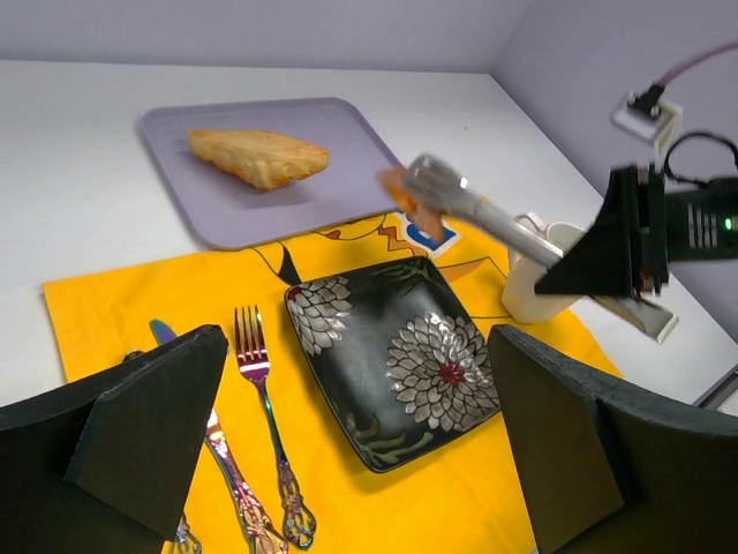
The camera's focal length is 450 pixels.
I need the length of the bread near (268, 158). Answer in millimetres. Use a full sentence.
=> The physical length of the bread near (268, 158) comes to roughly 141 millimetres.
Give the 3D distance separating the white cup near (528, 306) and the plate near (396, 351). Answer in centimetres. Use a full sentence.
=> The segment joining the white cup near (528, 306) and the plate near (396, 351) has a length of 17.7 centimetres.
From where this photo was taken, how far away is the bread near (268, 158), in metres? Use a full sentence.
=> Along the camera's viewing axis, the bread near (268, 158) is 0.485 metres out.
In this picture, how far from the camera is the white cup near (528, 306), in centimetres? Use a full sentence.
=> The estimated depth of the white cup near (528, 306) from the camera is 52.5 centimetres.
